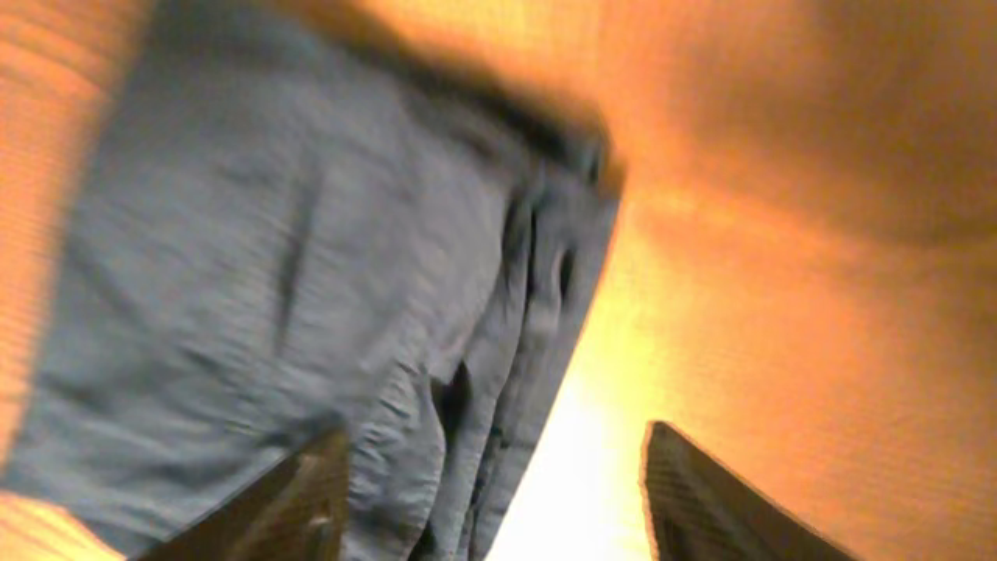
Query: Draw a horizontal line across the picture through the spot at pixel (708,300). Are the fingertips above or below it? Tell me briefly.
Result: The fingertips appear below the spot at pixel (708,300) in the picture.
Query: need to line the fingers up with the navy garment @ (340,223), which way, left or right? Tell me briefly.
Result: To reach the navy garment @ (340,223), the hand has to go left.
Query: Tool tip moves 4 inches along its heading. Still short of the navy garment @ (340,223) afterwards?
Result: yes
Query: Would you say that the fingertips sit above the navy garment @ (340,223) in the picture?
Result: No.
